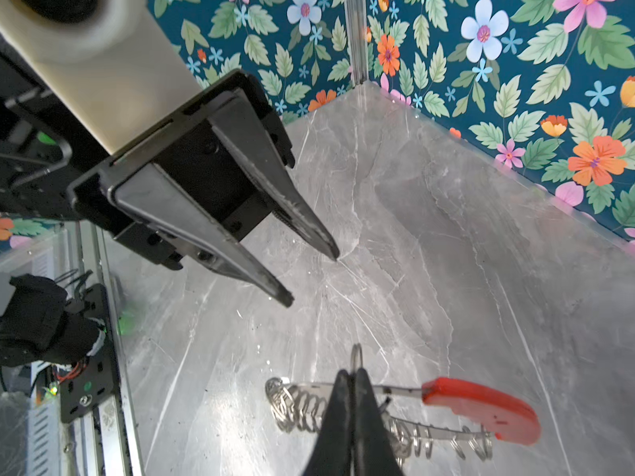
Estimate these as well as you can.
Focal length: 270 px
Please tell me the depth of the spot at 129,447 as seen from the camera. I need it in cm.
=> 39.0 cm
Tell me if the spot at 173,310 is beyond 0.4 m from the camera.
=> Yep
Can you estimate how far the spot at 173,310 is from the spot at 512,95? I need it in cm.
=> 68.1 cm
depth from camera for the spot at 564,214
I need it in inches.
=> 16.0 in
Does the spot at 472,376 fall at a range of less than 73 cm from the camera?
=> Yep
